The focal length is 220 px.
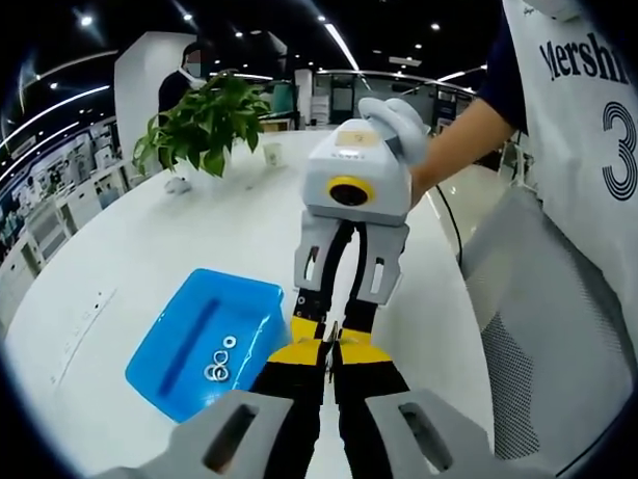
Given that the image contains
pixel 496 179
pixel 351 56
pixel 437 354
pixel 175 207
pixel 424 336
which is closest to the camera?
pixel 437 354

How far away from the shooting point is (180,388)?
0.518 ft

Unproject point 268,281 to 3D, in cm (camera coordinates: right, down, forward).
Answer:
(-7.1, 5.8, 30.0)

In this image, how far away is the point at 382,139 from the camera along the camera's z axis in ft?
0.394

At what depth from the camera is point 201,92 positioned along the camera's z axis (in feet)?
1.397

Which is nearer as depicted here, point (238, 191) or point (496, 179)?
point (238, 191)

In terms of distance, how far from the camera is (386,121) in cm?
12.3

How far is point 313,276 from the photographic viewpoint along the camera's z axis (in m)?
0.165

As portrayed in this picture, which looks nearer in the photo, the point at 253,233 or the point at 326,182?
the point at 326,182

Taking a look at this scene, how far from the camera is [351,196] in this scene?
0.420ft

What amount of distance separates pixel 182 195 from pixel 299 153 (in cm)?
52.5

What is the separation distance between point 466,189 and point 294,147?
2.992m

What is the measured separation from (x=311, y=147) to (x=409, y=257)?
0.855 metres

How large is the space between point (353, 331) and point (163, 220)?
53.8cm

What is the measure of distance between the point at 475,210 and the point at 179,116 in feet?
9.684

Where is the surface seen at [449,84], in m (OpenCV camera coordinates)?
(3.541, -4.311, 4.113)

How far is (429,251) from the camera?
339 millimetres

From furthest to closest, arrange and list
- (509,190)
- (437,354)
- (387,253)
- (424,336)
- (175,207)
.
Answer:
(175,207) > (509,190) > (424,336) > (437,354) > (387,253)

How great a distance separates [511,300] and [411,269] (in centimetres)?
16.3

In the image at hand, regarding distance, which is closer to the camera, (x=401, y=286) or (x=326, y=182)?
(x=326, y=182)

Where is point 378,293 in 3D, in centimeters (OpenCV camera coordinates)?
(4.2, 3.9, 14.9)

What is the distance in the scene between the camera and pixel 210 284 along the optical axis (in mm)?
247

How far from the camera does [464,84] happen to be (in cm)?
392.7
